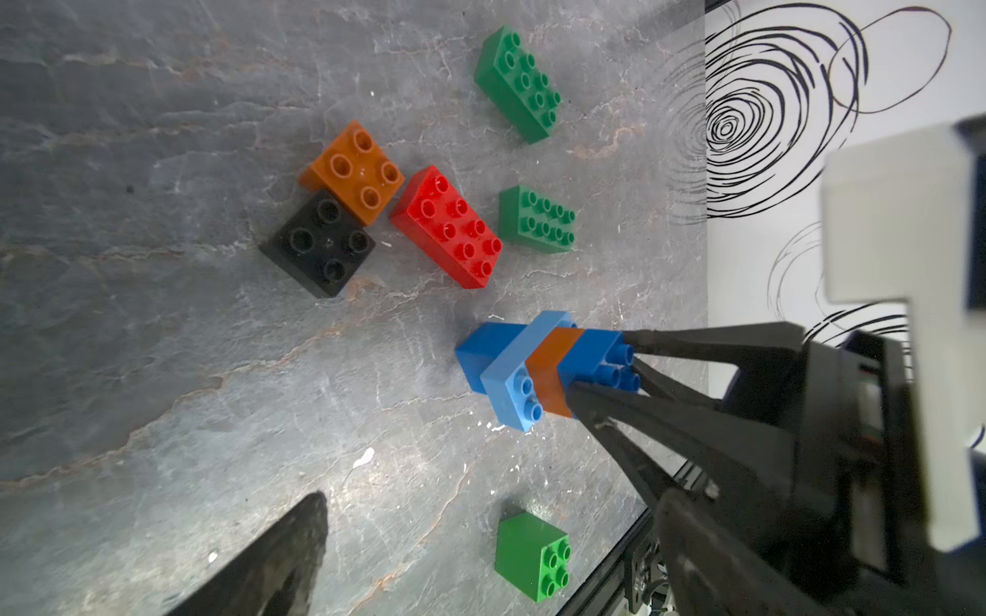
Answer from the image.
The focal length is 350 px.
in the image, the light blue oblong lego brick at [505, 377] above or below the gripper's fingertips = above
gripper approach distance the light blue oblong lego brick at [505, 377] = 7.8 cm
